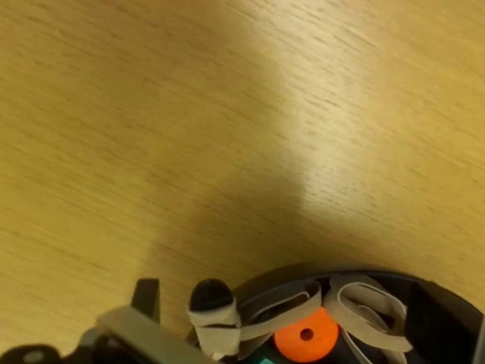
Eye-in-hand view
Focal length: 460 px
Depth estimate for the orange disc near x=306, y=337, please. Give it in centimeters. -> 24.2
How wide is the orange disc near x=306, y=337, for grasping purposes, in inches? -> 1.3
